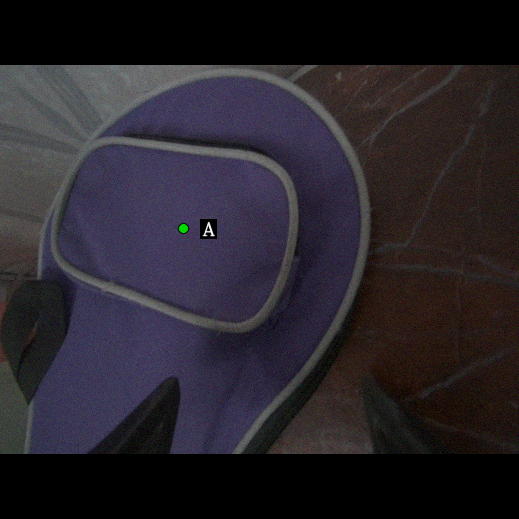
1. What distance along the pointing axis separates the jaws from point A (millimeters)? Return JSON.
{"value_mm": 44}
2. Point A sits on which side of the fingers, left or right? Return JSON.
{"value": "left"}
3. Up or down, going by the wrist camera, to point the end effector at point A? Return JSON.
{"value": "up"}
